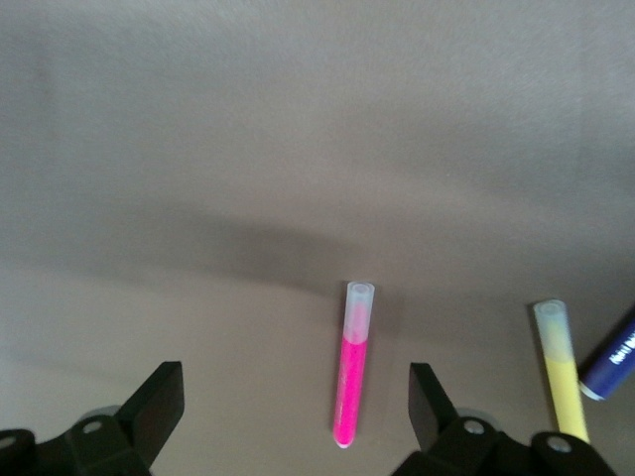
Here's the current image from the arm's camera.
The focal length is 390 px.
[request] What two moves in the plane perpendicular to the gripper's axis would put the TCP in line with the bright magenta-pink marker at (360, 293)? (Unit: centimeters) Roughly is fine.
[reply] right 3 cm / up 3 cm
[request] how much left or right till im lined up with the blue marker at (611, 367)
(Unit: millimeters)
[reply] right 169 mm
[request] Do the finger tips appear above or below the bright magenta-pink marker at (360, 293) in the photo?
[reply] below
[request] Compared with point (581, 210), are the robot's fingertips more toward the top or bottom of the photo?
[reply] bottom
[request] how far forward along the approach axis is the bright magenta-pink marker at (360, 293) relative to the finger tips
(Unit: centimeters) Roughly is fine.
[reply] 5 cm
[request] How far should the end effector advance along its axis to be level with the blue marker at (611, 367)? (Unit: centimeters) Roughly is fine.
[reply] 4 cm
